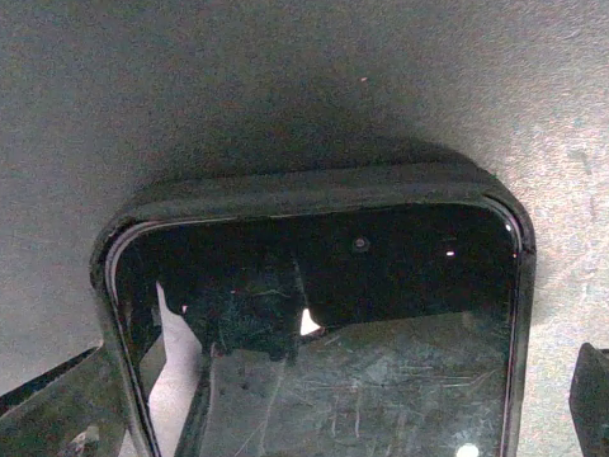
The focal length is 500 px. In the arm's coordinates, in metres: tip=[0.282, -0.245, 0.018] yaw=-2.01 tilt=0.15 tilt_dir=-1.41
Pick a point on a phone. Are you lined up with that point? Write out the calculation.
Phone: at (319, 326)
Spot straight below the gripper: (351, 375)
Offset right in the picture ≈ -0.006 m
Offset up in the picture ≈ 0.014 m
Picture right, in the arm's axes = (cos(yaw), sin(yaw)) = (cos(-2.01), sin(-2.01)) = (-0.425, -0.905)
Picture up, in the arm's axes = (-sin(yaw), cos(yaw)) = (0.905, -0.425)
Move = offset right * picture right + offset up * picture up = -0.006 * (-0.425, -0.905) + 0.014 * (0.905, -0.425) = (0.015, -0.001) m
New position = tip + move = (0.282, -0.245) + (0.015, -0.001) = (0.297, -0.246) m
Length of the move = sqrt(0.015^2 + (-0.001)^2) = 0.015 m
Lined up (within 0.02 m)? 0.015 < 0.02, so yes
